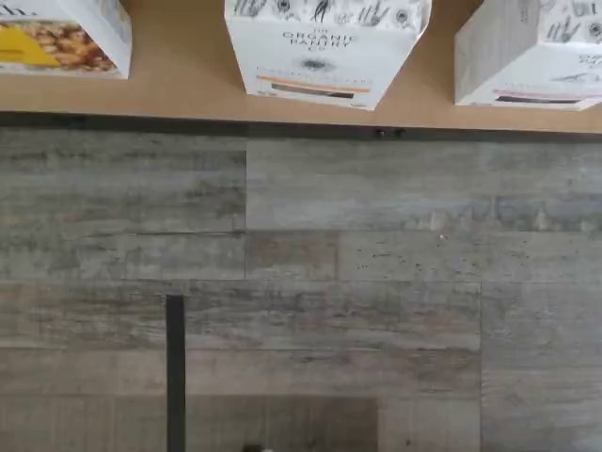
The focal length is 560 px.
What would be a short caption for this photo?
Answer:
Boxes on a shelf above a wood-look floor
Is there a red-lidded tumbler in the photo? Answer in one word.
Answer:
No
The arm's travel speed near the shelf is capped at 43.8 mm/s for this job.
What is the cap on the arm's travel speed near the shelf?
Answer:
43.8 mm/s
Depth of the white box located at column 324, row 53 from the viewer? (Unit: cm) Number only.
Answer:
38.7
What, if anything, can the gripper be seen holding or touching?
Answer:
The gripper is not visibly holding or touching anything.
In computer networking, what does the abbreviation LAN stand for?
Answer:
Local area network
